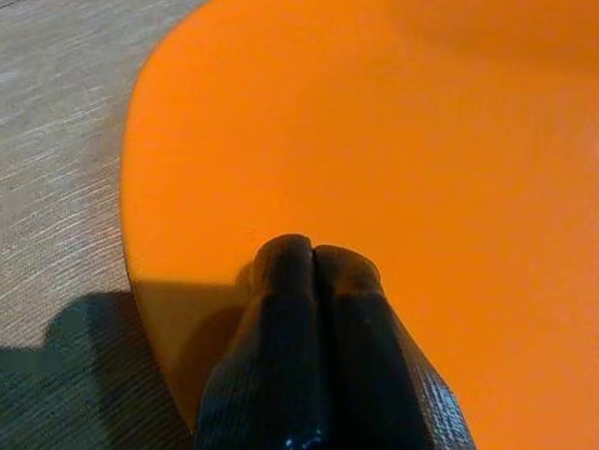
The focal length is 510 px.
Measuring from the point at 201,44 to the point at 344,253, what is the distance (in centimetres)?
10.7

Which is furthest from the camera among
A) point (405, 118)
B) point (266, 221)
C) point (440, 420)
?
point (405, 118)

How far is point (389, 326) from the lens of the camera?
0.237ft

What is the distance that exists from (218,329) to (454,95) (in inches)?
3.95

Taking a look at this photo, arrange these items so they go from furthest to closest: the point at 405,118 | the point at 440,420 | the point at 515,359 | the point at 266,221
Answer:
1. the point at 405,118
2. the point at 266,221
3. the point at 515,359
4. the point at 440,420

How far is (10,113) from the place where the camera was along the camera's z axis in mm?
165

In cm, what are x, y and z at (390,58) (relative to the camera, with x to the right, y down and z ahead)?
(3.0, -5.5, 16.7)

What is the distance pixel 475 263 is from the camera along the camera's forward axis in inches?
4.66

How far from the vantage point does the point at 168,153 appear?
0.454ft

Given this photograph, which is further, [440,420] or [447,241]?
[447,241]

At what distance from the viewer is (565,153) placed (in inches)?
5.53

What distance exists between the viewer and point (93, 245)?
125mm

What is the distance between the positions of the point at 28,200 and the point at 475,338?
4.77 inches

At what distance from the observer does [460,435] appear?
6.4 cm

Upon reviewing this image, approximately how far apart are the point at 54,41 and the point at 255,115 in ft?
0.34

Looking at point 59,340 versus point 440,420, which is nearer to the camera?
point 440,420

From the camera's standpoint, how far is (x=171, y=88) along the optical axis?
154 millimetres

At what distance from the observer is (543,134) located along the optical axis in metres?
0.14

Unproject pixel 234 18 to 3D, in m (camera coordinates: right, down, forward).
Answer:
(-0.023, -0.074, 0.179)

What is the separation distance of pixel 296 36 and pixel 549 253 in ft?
0.35

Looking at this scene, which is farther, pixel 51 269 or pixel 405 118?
pixel 405 118

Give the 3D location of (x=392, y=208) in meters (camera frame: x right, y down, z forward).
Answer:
(0.023, -0.004, 0.128)
